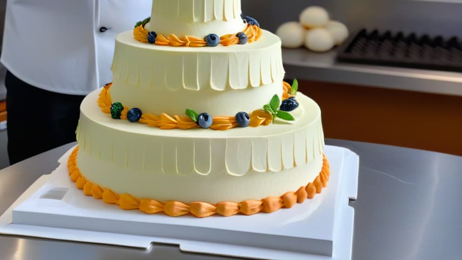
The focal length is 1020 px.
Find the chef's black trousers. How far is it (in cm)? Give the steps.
Location: (39, 119)
Endpoints: (7, 124), (79, 111)
Apparent size = √((79 - 7)² + (124 - 111)²) = 73 px
Actual size ≈ 14.8 cm
Depth = focal length × actual size / apparent size = 1020 × 14.8 / 73 = 206.8 cm
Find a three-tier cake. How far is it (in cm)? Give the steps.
Location: (199, 114)
Endpoints: (113, 80), (327, 167)
Apparent size = √((327 - 113)² + (167 - 80)²) = 231 px
Actual size ≈ 36.2 cm
Depth = focal length × actual size / apparent size = 1020 × 36.2 / 231 = 159.8 cm
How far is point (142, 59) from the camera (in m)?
1.618
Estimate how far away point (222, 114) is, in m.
1.606
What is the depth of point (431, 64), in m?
2.459
